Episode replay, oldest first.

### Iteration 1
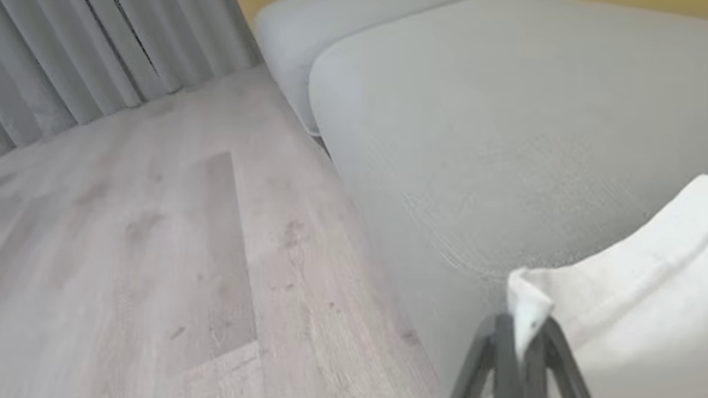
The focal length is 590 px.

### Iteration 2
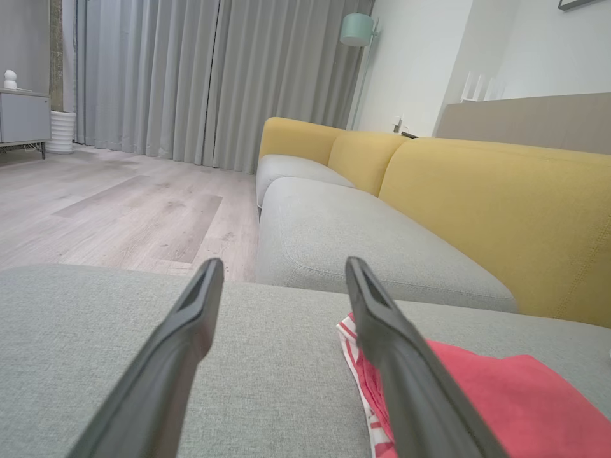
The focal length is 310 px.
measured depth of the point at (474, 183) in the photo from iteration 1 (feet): 1.8
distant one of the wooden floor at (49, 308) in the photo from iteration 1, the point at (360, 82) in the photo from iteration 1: wooden floor at (49, 308) in the photo from iteration 1
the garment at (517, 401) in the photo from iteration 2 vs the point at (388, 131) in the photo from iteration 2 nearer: garment at (517, 401) in the photo from iteration 2
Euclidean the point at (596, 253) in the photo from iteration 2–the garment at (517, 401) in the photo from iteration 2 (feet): 2.1
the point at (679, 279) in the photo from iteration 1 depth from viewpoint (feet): 0.4
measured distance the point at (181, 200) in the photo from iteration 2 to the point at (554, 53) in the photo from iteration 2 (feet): 7.0
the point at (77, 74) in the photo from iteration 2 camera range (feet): 9.9
